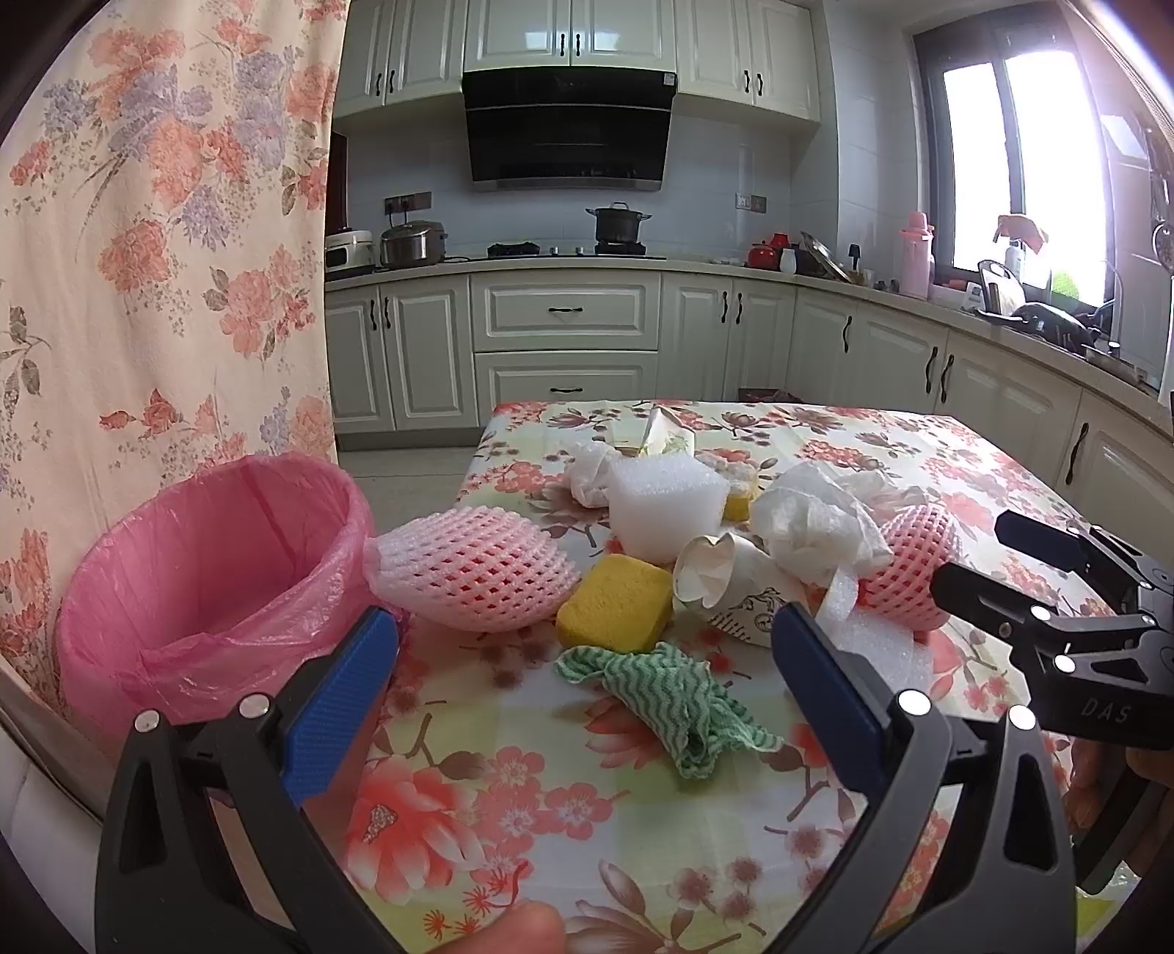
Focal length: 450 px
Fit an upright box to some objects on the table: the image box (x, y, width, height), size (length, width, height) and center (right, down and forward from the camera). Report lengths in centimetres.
green striped cloth: [555, 642, 229, 137]; [10.9, 3.7, 3.6]; [3.8, 10.8, 19.0] cm

